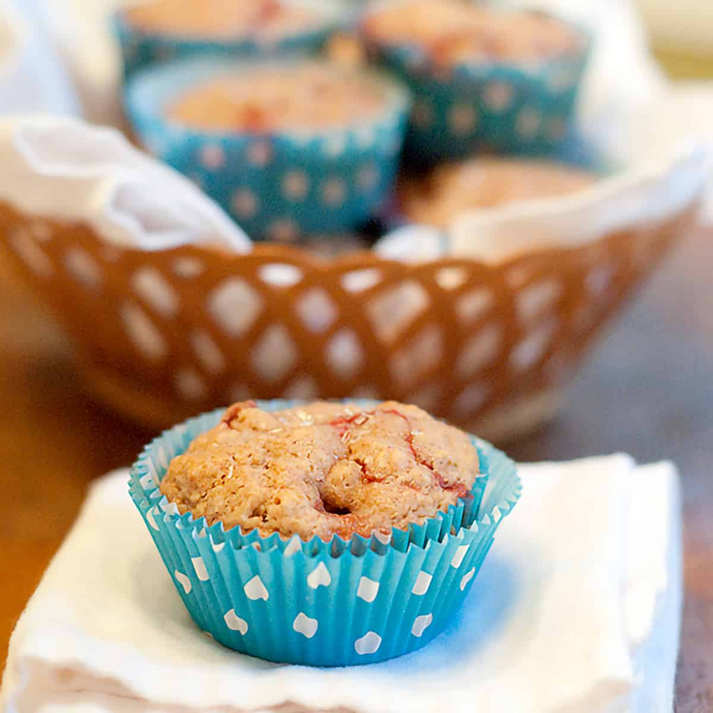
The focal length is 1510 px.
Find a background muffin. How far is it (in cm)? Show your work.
Position in the image: (275, 139)
Edge pixels: (126, 104), (396, 164)
Span in pixels = sqrt((396 - 126)^2 + (164 - 104)^2) = 277 px
Actual span: about 8.0 cm
Depth = focal length * actual span / span in pixels = 1510 * 8.0 / 277 = 43.6 cm
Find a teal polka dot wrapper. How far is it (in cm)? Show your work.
Position in the image: (320, 571)
Edge pixels: (163, 560), (474, 577)
Span in pixels = sqrt((474 - 163)^2 + (577 - 560)^2) = 311 px
Actual span: about 5.5 cm
Depth = focal length * actual span / span in pixels = 1510 * 5.5 / 311 = 26.7 cm
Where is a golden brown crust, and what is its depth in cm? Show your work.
Position in the image: (323, 470)
Edge pixels: (164, 476), (477, 463)
Span in pixels = sqrt((477 - 164)^2 + (476 - 463)^2) = 313 px
Actual span: about 5.6 cm
Depth = focal length * actual span / span in pixels = 1510 * 5.6 / 313 = 27.0 cm
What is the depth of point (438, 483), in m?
0.272
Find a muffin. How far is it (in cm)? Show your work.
Position in the image: (323, 526)
Edge pixels: (143, 517), (494, 529)
Span in pixels = sqrt((494 - 143)^2 + (529 - 517)^2) = 351 px
Actual span: about 6.2 cm
Depth = focal length * actual span / span in pixels = 1510 * 6.2 / 351 = 26.7 cm
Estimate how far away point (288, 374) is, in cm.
36.0
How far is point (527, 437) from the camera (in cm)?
38.7
